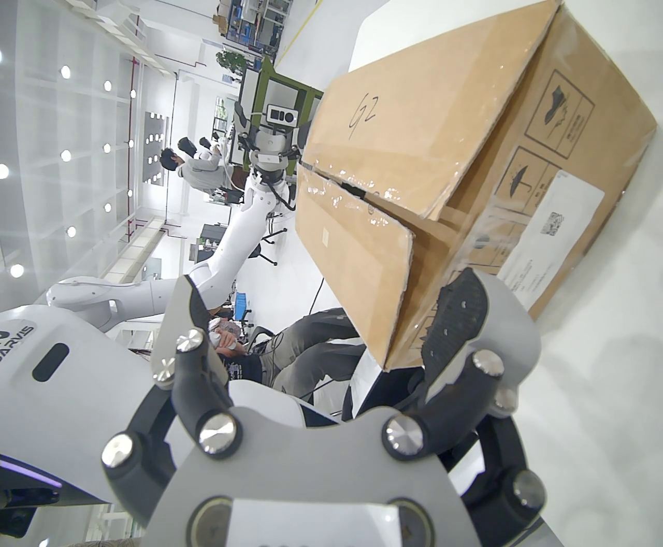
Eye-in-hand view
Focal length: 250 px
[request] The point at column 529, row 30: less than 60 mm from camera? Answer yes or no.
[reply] No
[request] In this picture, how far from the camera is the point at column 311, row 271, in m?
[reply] 2.455 m
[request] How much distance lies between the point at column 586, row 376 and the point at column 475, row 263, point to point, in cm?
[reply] 15.7 cm
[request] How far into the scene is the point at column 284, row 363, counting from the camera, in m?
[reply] 1.098 m
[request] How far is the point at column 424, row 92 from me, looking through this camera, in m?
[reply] 0.166 m
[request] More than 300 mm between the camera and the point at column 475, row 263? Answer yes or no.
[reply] No
